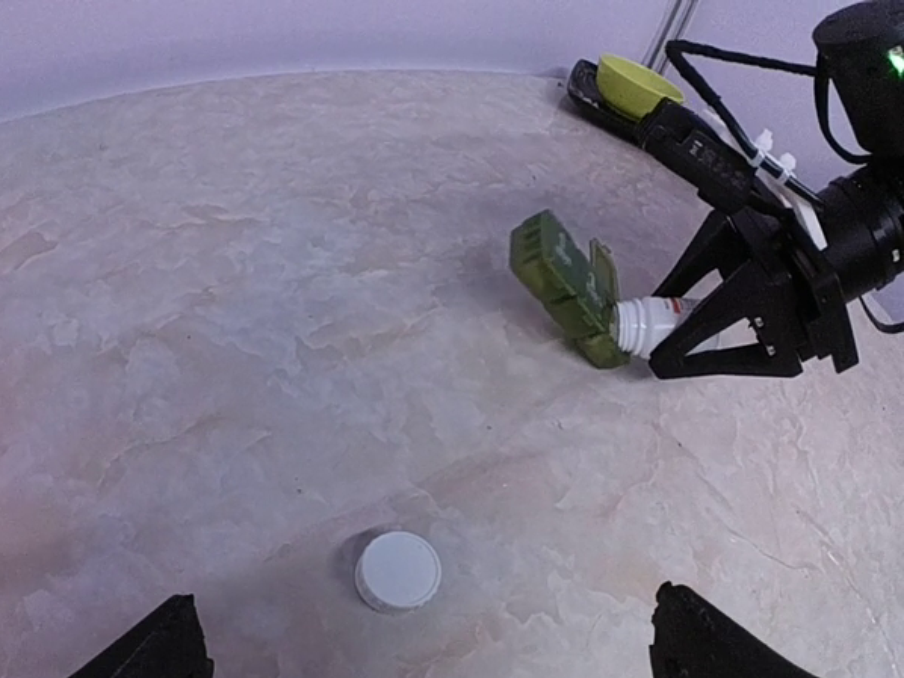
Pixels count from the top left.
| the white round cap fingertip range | 8.8 centimeters |
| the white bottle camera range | 25.3 centimeters |
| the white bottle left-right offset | Right 11.4 centimeters |
